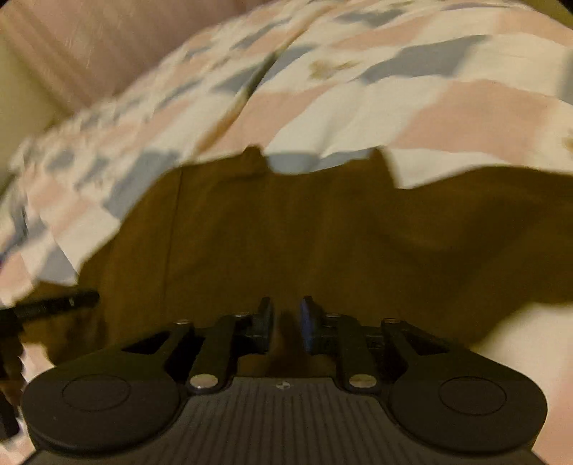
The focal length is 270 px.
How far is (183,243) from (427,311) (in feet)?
0.68

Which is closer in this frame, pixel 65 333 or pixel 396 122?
pixel 396 122

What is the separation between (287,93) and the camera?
12.54 inches

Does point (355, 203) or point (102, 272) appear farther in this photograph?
point (102, 272)

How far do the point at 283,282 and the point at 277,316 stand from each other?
24 millimetres

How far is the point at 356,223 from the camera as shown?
7.08 inches

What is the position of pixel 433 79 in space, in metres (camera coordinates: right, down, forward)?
(0.165, -0.186, 0.227)

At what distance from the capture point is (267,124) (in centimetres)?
29.8

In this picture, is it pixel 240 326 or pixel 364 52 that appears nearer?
pixel 240 326

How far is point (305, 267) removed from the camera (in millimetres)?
182

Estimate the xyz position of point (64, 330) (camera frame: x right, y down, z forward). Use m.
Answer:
(-0.305, 0.118, 0.259)

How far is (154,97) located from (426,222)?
696 millimetres

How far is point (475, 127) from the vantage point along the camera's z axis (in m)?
0.19

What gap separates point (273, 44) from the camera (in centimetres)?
40.9

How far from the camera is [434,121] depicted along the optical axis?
0.20m

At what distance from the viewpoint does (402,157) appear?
202mm
